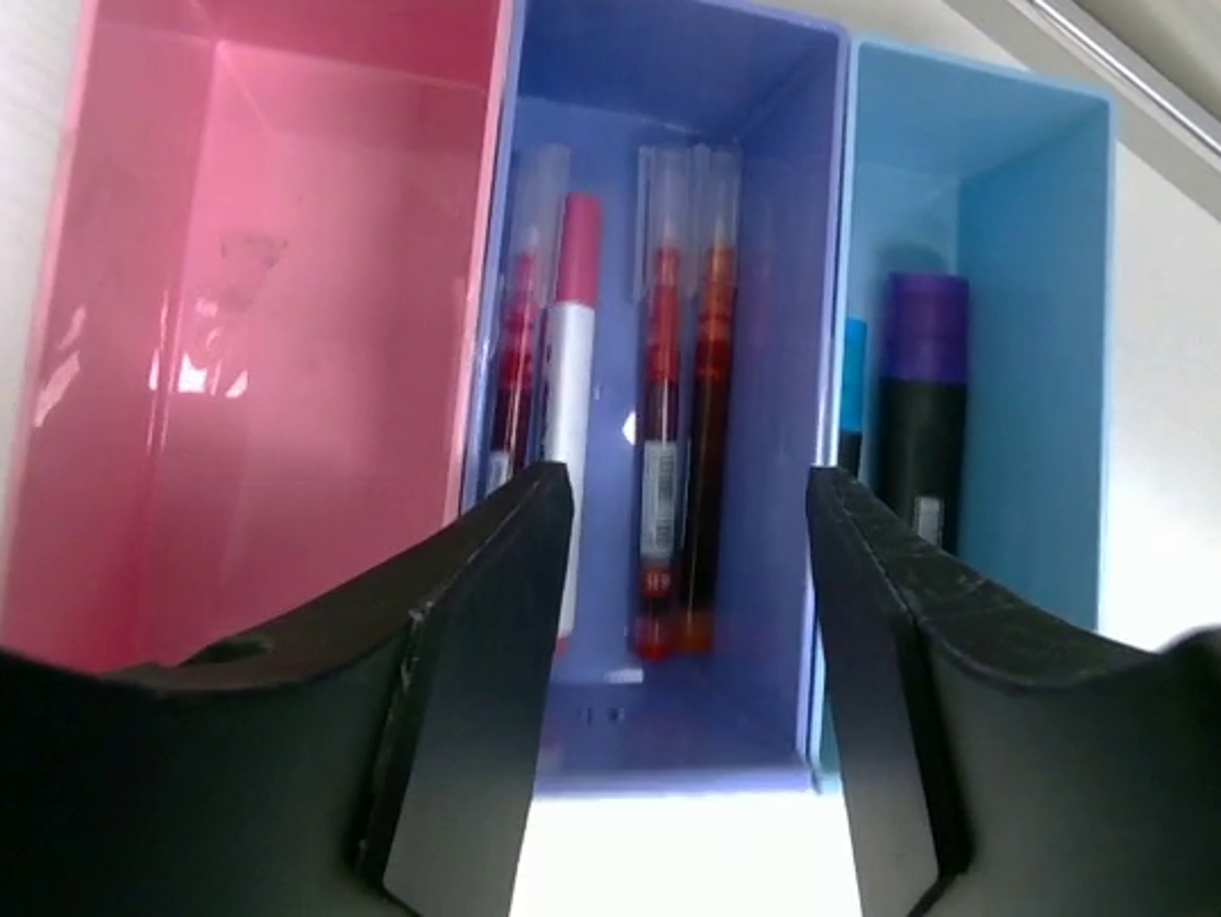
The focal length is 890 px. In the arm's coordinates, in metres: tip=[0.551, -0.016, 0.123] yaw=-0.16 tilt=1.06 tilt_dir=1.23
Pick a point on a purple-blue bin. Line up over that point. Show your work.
Purple-blue bin: pixel (627, 64)
Where the gripper would land: (589, 495)
Error right in the image ≈ 0.001 m
Error up in the image ≈ 0.105 m
Image right, in the arm's axes = (cos(yaw), sin(yaw)) = (cos(-0.16), sin(-0.16)) = (0.987, -0.159)
Image up, in the arm's axes = (-sin(yaw), cos(yaw)) = (0.159, 0.987)
Move = error right × image right + error up × image up = 0.001 × (0.987, -0.159) + 0.105 × (0.159, 0.987) = (0.018, 0.103) m
New position = tip + move = (0.551, -0.016) + (0.018, 0.103) = (0.569, 0.087) m
Distance to move = √(0.018² + 0.103²) = 0.105 m
Lined up already (within 0.02 m)? 0.105 ≥ 0.02, so no
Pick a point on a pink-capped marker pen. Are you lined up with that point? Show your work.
Pink-capped marker pen: pixel (582, 241)
Where the gripper would land: (589, 495)
Error right in the image ≈ -0.005 m
Error up in the image ≈ 0.067 m
Image right, in the arm's axes = (cos(yaw), sin(yaw)) = (cos(-0.16), sin(-0.16)) = (0.987, -0.159)
Image up, in the arm's axes = (-sin(yaw), cos(yaw)) = (0.159, 0.987)
Move = error right × image right + error up × image up = -0.005 × (0.987, -0.159) + 0.067 × (0.159, 0.987) = (0.006, 0.067) m
New position = tip + move = (0.551, -0.016) + (0.006, 0.067) = (0.557, 0.051) m
Distance to move = √(0.006² + 0.067²) = 0.067 m
Lined up (within 0.02 m)? 0.067 ≥ 0.02, so no
